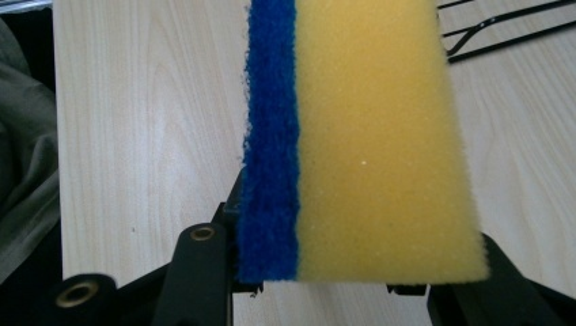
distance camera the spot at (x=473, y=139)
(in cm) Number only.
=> 17.6
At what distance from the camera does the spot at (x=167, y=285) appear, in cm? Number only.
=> 6.2
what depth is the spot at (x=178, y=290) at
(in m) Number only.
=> 0.061
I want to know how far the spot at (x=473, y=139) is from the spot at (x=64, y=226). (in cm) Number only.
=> 24.3
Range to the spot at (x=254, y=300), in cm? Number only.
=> 15.3
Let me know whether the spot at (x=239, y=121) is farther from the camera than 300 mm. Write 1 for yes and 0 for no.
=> 0
